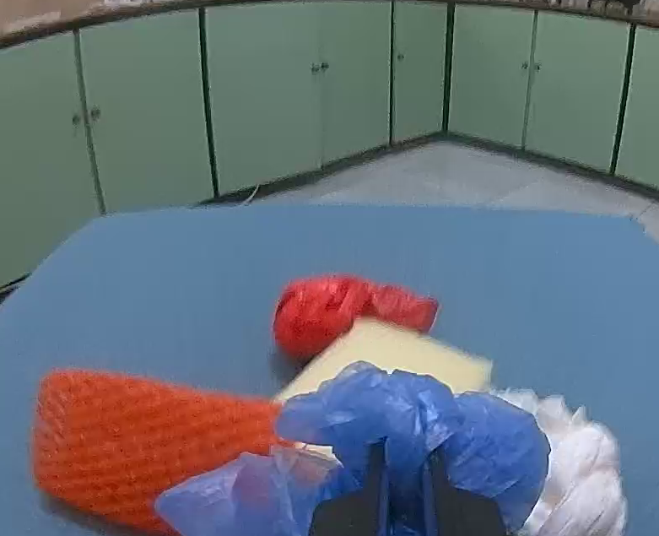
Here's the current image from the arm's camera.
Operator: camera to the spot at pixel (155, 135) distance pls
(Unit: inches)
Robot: Roughly 62.1 inches
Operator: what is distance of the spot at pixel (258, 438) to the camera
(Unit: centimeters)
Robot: Roughly 17.3 centimeters
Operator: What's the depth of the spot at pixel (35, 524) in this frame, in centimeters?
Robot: Roughly 19.2 centimeters
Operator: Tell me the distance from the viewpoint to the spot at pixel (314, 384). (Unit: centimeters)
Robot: Roughly 22.1 centimeters
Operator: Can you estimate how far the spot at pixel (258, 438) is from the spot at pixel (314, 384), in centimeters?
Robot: Roughly 5.2 centimeters
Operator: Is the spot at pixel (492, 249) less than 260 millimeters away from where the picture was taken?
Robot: No
